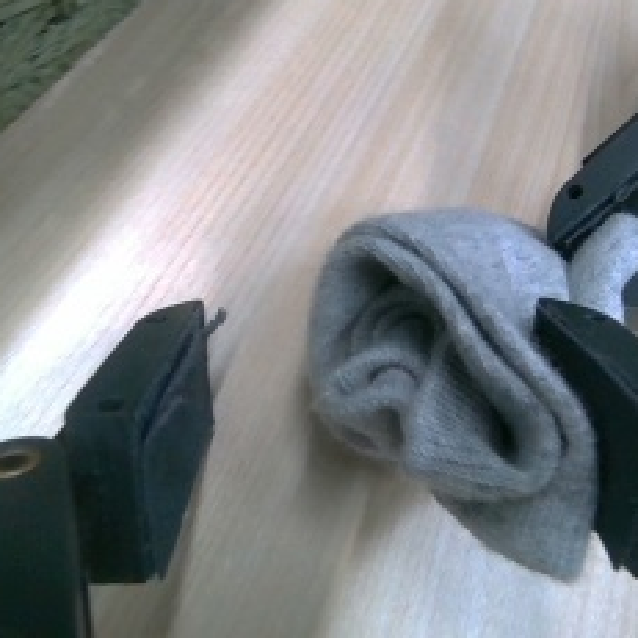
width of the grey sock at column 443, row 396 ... 35 millimetres
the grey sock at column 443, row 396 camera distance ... 79 millimetres
